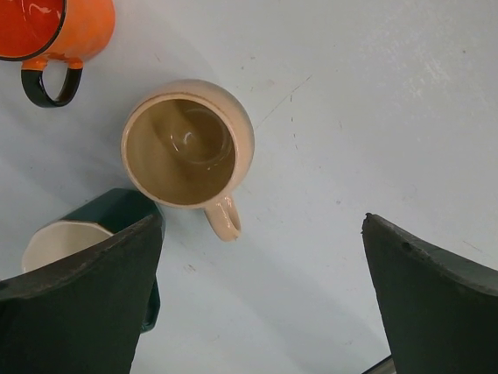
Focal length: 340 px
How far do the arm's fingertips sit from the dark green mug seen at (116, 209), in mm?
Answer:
164 mm
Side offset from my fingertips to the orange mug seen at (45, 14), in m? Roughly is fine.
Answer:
0.19 m to the left
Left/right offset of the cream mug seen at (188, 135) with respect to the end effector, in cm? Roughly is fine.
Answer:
7 cm to the left
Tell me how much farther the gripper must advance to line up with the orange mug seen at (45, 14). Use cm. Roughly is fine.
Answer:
22 cm
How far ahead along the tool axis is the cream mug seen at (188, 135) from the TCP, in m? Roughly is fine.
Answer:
0.16 m
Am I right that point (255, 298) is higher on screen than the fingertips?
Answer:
no
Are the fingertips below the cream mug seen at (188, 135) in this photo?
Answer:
yes
